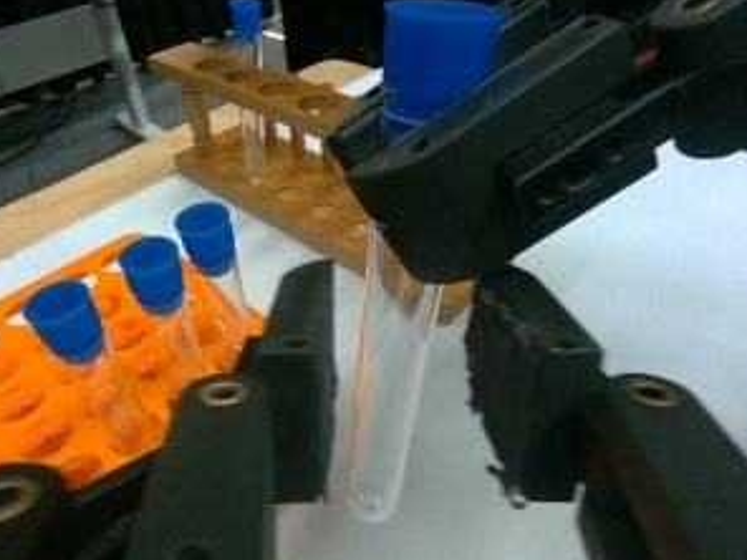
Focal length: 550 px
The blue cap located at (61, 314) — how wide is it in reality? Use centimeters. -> 1.5 cm
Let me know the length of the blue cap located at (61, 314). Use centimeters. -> 2.2 cm
